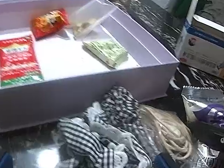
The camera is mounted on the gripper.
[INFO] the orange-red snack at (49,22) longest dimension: 6.4 centimetres
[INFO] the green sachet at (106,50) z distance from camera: 32.2 centimetres
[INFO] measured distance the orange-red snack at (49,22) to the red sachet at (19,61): 9.9 centimetres
